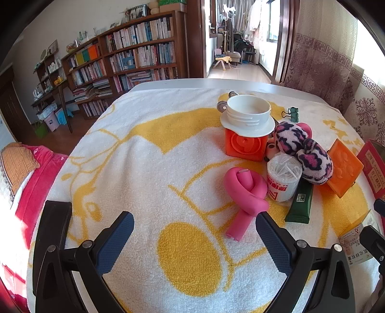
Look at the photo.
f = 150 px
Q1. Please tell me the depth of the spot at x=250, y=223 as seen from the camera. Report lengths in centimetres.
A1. It's 12.6cm away.

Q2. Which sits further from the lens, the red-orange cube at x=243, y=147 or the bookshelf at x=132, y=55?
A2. That would be the bookshelf.

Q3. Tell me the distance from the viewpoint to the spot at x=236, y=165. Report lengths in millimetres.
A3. Roughly 184mm.

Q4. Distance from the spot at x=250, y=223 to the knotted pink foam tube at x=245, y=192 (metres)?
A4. About 0.030m.

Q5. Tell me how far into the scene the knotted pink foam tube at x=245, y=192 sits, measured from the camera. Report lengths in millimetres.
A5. Approximately 129mm.

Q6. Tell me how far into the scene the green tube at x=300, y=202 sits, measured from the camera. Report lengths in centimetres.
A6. The camera is 12.6cm from the green tube at x=300, y=202.

